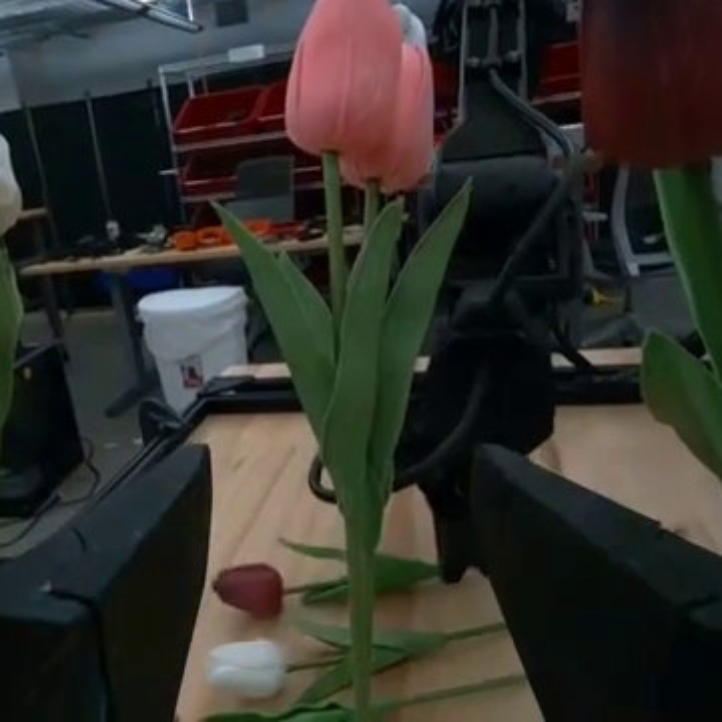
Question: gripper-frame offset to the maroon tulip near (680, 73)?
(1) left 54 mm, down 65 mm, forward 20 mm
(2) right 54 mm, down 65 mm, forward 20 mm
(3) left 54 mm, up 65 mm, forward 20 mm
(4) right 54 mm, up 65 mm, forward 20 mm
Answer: 4

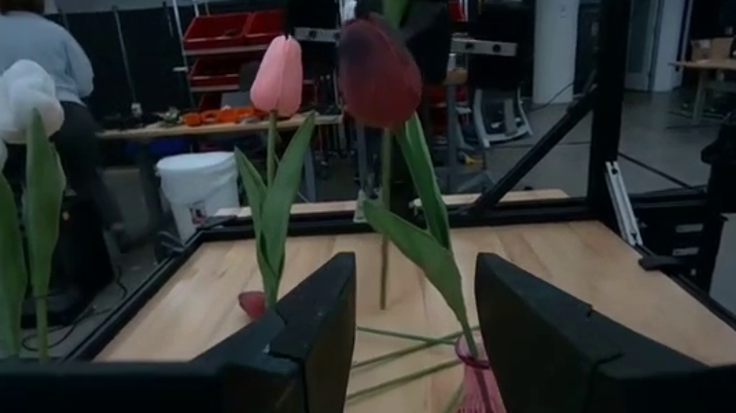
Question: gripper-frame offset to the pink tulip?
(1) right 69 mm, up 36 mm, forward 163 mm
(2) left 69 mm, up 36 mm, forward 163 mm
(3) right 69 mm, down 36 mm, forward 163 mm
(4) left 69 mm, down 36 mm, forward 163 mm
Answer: 2

